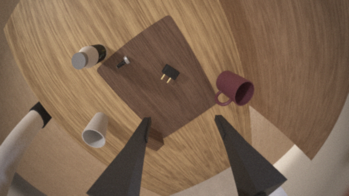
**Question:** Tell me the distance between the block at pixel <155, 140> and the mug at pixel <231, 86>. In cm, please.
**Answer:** 26.3 cm

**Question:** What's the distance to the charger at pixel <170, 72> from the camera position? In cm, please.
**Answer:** 32.5 cm

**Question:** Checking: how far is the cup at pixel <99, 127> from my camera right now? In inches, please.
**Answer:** 11.4 in

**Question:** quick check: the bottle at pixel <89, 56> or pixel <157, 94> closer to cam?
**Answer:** the bottle at pixel <89, 56>

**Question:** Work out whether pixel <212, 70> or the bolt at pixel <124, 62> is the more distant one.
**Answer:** pixel <212, 70>

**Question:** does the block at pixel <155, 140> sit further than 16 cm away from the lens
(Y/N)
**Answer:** Y

